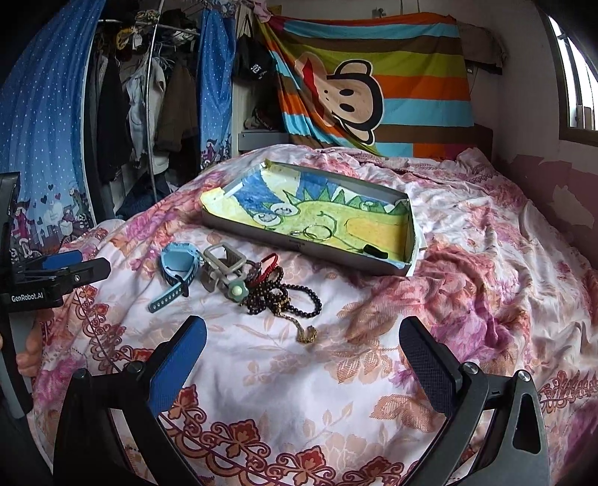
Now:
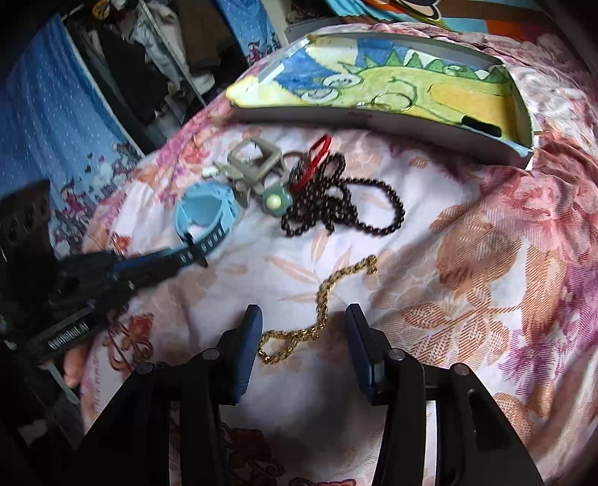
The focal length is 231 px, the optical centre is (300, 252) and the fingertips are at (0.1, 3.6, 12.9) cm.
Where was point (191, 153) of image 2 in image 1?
[164, 239]
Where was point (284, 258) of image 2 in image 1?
[247, 326]
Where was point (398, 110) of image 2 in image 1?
[321, 240]
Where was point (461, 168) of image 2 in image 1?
[359, 279]
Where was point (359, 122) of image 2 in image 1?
[294, 247]
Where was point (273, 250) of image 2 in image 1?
[240, 321]
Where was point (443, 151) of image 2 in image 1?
[348, 268]
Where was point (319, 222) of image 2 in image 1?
[268, 307]
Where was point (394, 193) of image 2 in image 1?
[314, 294]
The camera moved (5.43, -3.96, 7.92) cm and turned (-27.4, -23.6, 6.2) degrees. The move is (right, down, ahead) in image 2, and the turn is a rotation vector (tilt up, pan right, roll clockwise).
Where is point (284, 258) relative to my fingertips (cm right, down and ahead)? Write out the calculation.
In image 1: (247, 326)
Lens distortion: small
Without the rotation = (247, 326) rotated by (27.4, 23.6, -6.2) degrees = (347, 211)
Disparity in x = 347 - 284 = 63 px
Pixels from centre = 347 - 300 = 47 px
Depth = (focal length * move right - pixels from centre * move ahead) / disparity = (231 * 5.43 - 47 * 7.92) / 63 = (1254.33 - 372.24) / 63 = 882.09 / 63 = 14.0 cm
Right of the camera = (x - centre x) * depth / focal length = (284 - 300) * 14.0 / 231 = -1.0 cm
Down from the camera = (y - centre y) * depth / focal length = (258 - 252) * 14.0 / 231 = 0.4 cm
Offset = (right, down, depth) - fingertips = (-1.0, 0.4, 14.0) - (0.1, 3.6, 12.9) = (-1.1, -3.2, 1.1) cm
If I closed now, would that point be between the fingertips? no
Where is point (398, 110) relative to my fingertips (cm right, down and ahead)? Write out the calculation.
In image 1: (321, 240)
Lens distortion: too large to triangulate
Depth ≈ 19.2 cm
Right of the camera ≈ 10.3 cm
Down from the camera ≈ -14.8 cm
Offset = (right, down, depth) - fingertips = (10.3, -14.8, 19.2) - (0.1, 3.6, 12.9) = (10.2, -18.4, 6.3) cm
If I closed now, would that point be between the fingertips? no
